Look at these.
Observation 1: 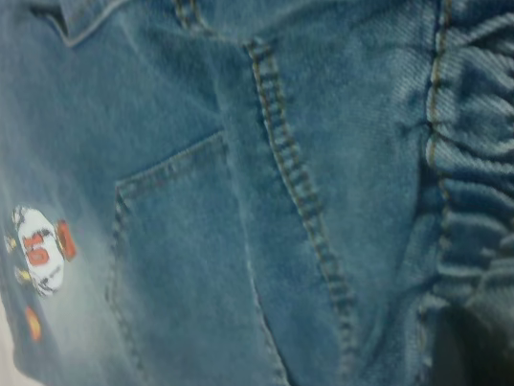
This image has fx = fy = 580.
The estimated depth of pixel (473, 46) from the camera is 0.150 meters.
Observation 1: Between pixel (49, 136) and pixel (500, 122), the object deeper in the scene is pixel (49, 136).
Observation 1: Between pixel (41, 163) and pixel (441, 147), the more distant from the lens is pixel (41, 163).
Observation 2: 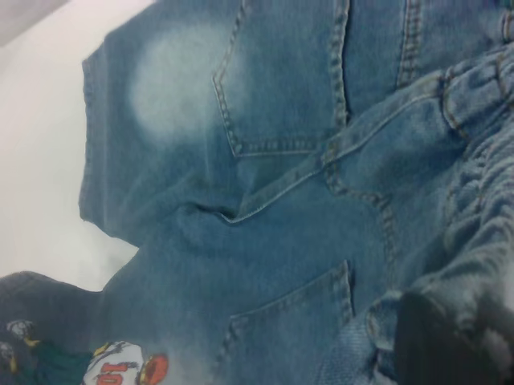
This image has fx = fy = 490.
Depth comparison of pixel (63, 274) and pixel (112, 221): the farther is pixel (63, 274).
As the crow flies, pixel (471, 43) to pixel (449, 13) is 0.022 meters.
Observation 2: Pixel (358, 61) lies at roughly 0.324 meters from the camera.
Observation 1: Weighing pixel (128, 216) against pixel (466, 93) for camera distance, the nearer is pixel (466, 93).
